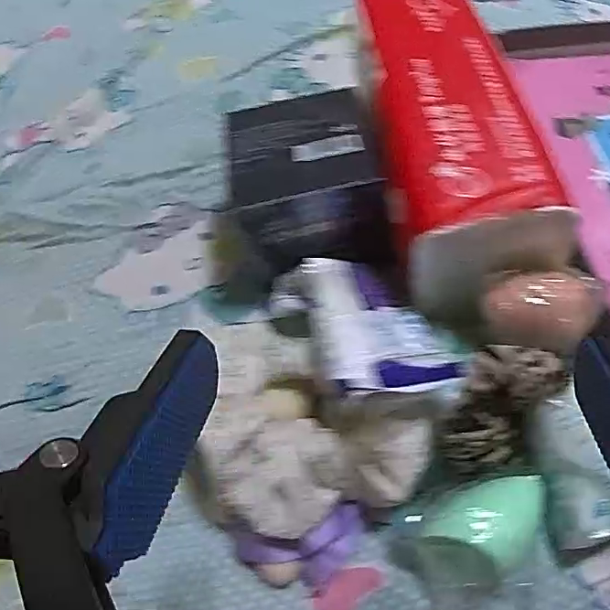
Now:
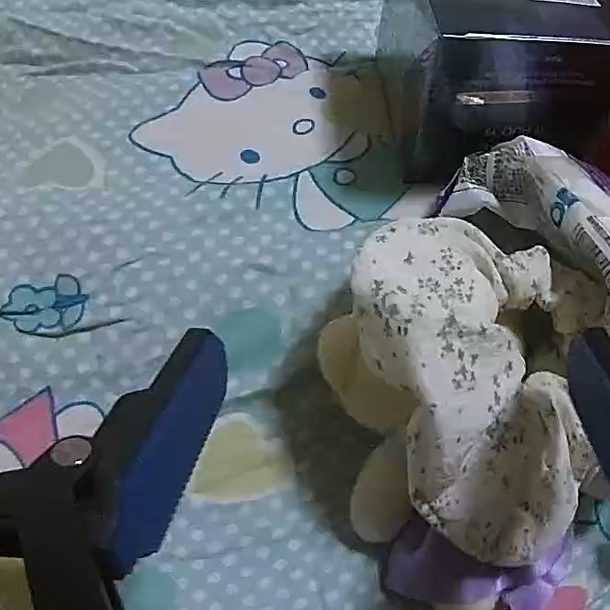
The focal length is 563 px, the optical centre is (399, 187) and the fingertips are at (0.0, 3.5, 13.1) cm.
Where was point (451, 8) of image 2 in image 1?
[243, 183]
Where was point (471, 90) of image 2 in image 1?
[273, 233]
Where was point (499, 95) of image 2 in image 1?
[296, 231]
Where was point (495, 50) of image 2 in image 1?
[269, 210]
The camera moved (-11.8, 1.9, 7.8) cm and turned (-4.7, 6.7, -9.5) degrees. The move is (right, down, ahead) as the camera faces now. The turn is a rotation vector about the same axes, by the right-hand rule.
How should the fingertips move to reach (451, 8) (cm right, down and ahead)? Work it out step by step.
Same point in image 1: (243, 183)
Lens distortion: small
Corrected for the turn = (243, 183) rotated by (4.7, -6.7, 9.5) degrees = (175, 103)
Shift in x = 175 - 451 = -276 px
Pixels from centre = 175 - 399 = -224 px
Depth = (focal length · move right - pixels from centre · move ahead) / shift = (563 · (-11.8) - (-224) · 7.8) / (-276) = (-6643.4 - (-1747.2)) / (-276) = -4896.2 / (-276) = 17.7 cm
Right of the camera ≈ 1.7 cm
Down from the camera ≈ -5.9 cm
Offset = (right, down, depth) - fingertips = (1.7, -5.9, 17.7) - (0.0, 3.5, 13.1) = (1.7, -9.4, 4.6) cm
Would closing now pinch that exact spot? no
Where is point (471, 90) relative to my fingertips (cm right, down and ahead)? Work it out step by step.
Same point in image 1: (273, 233)
Lens distortion: small
Corrected for the turn = (273, 233) rotated by (4.7, -6.7, 9.5) degrees = (200, 160)
Shift in x = 200 - 471 = -271 px
Pixels from centre = 200 - 399 = -199 px
Depth = (focal length · move right - pixels from centre · move ahead) / shift = (563 · (-11.8) - (-199) · 7.8) / (-271) = (-6643.4 - (-1552.2)) / (-271) = -5091.2 / (-271) = 18.8 cm
Right of the camera = (x - centre x) · depth / focal length = (471 - 399) · 18.8 / 563 = 2.4 cm
Down from the camera = (y - centre y) · depth / focal length = (90 - 187) · 18.8 / 563 = -3.2 cm
Offset = (right, down, depth) - fingertips = (2.4, -3.2, 18.8) - (0.0, 3.5, 13.1) = (2.4, -6.7, 5.7) cm
Would closing now pinch that exact spot? no
